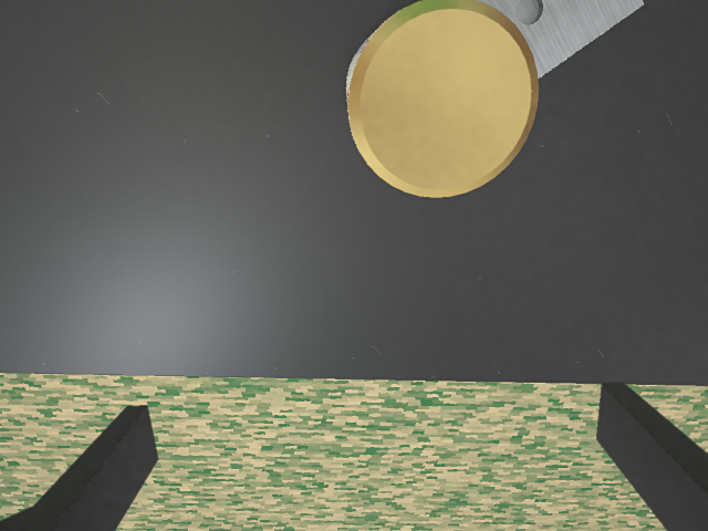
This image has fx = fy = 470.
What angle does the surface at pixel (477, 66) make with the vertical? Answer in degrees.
approx. 90 deg

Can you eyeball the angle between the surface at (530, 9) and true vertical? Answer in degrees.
approx. 90 deg

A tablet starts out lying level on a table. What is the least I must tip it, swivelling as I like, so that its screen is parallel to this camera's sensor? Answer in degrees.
approx. 23 deg

